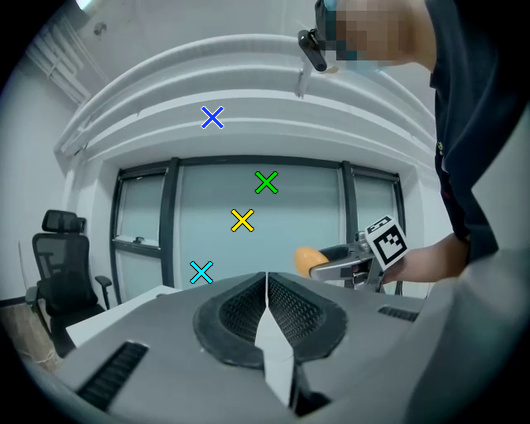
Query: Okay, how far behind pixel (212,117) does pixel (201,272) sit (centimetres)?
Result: 19.3 centimetres
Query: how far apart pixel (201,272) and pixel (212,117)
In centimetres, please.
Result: 133.3 centimetres
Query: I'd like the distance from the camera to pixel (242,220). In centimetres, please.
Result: 108.4 centimetres
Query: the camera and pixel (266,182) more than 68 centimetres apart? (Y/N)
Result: Y
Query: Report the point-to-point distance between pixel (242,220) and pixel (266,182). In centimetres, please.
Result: 40.4 centimetres
